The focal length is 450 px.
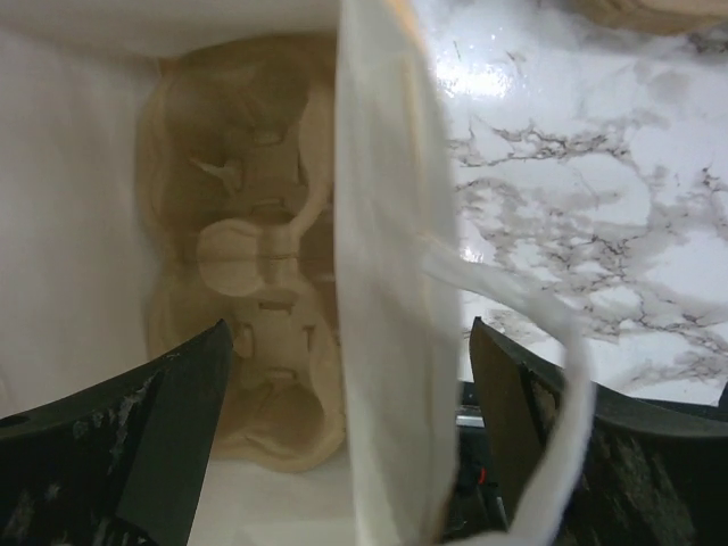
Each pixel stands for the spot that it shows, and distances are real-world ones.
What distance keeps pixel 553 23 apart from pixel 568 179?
107 millimetres

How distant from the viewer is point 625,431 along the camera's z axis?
61mm

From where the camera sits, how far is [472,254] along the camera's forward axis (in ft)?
1.155

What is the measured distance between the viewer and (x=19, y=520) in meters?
0.061

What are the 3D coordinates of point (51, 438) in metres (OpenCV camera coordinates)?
(-0.047, 0.024, 0.065)

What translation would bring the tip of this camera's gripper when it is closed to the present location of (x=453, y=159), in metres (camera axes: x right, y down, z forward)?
(0.069, -0.104, 0.178)

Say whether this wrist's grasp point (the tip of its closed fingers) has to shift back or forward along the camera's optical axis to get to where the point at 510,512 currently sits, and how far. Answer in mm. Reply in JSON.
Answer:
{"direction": "back", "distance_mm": 38}

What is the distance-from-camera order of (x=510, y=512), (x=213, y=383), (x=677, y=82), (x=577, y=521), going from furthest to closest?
(x=677, y=82) > (x=213, y=383) > (x=510, y=512) > (x=577, y=521)

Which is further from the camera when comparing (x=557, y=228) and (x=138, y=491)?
(x=557, y=228)

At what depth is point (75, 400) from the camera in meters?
0.087

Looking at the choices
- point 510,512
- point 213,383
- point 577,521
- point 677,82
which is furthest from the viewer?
point 677,82

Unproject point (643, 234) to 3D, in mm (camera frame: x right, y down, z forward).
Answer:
(217, -32, 348)

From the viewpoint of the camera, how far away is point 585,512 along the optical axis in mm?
72

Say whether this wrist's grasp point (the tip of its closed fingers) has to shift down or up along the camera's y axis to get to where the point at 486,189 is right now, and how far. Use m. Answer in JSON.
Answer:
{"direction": "up", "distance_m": 0.084}

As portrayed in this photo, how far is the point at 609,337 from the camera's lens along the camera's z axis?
0.378 meters

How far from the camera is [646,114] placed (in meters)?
0.319

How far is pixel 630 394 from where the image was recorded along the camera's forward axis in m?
0.396

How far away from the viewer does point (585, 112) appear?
1.041 feet

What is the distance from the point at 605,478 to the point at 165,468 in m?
0.089

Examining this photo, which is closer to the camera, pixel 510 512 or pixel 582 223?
pixel 510 512

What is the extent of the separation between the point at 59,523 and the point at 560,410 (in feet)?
0.277

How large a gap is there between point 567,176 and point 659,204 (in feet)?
0.256

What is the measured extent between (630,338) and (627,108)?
0.616ft

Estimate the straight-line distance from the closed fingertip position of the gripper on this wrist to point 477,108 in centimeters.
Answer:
23.2

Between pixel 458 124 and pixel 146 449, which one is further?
pixel 458 124

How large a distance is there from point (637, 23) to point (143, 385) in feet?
0.969

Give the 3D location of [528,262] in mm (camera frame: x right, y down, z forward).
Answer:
(128, -10, 354)
